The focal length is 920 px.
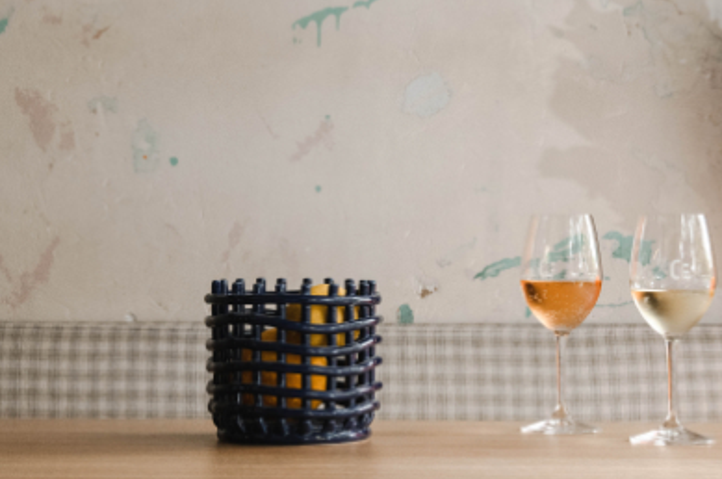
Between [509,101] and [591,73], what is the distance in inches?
7.8

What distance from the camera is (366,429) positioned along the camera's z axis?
999 mm

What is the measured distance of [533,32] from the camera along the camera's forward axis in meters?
2.15

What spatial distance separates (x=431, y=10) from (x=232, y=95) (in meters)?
0.51

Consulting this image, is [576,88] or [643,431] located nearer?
[643,431]

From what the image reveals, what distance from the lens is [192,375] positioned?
1990mm

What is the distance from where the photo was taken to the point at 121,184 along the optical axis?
2261mm

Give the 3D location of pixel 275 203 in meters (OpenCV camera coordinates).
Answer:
(-0.20, -0.08, 2.21)

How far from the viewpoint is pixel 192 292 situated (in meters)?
2.22

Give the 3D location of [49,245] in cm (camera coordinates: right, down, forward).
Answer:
(-75, 2, 228)

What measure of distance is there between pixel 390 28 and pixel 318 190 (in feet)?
1.36

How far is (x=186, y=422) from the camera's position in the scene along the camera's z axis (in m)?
1.25

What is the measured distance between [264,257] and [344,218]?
212mm

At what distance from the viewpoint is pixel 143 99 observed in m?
2.27

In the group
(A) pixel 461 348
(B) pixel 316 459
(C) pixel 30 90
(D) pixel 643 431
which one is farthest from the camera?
(C) pixel 30 90

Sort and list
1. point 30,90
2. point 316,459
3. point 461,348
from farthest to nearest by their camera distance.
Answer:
1. point 30,90
2. point 461,348
3. point 316,459

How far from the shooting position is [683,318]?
0.96 m

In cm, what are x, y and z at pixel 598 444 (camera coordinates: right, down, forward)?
(25, 21, 94)

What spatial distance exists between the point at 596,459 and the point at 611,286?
4.30 feet

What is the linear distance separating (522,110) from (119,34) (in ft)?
3.23

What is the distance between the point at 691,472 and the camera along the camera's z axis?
766mm
